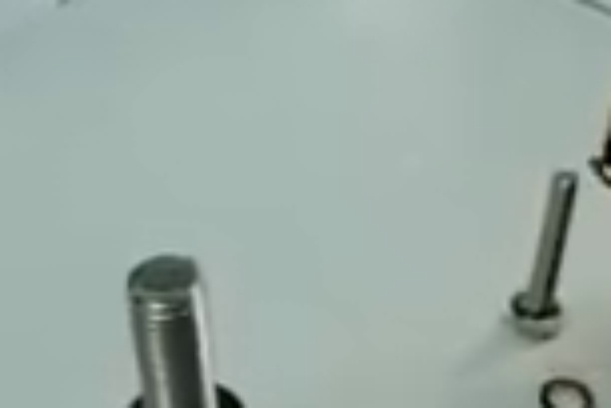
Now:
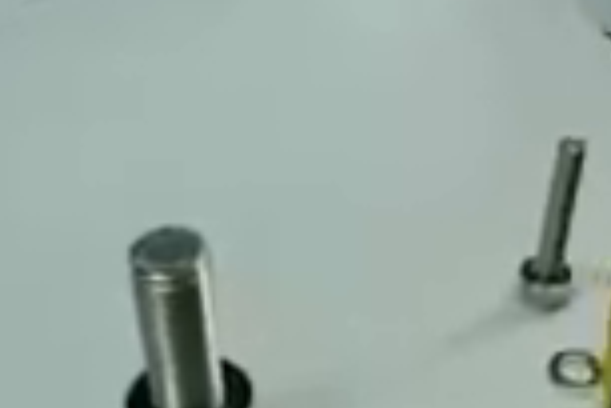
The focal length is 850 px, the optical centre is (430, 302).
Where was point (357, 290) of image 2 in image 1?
[349, 317]
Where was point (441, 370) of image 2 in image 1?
[432, 397]
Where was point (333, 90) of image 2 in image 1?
[327, 116]
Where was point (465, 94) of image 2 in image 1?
[458, 121]
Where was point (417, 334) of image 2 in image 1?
[409, 361]
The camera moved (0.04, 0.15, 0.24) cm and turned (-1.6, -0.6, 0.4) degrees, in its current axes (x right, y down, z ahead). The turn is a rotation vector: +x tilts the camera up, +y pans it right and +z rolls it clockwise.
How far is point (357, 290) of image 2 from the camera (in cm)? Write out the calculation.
Same point in image 1: (349, 317)
Lens distortion: small
Without the rotation = (349, 317) rotated by (1.6, 0.6, -0.4) degrees = (358, 294)
Disparity in y = 294 - 290 = 4 px, too small to triangulate
Depth by eye ≈ 29.2 cm
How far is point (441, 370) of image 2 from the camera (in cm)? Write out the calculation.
Same point in image 1: (432, 397)
Lens distortion: small
Without the rotation = (432, 397) rotated by (1.6, 0.6, -0.4) degrees = (441, 373)
Disparity in y = 373 - 370 = 3 px, too small to triangulate
Depth by eye ≈ 26.5 cm
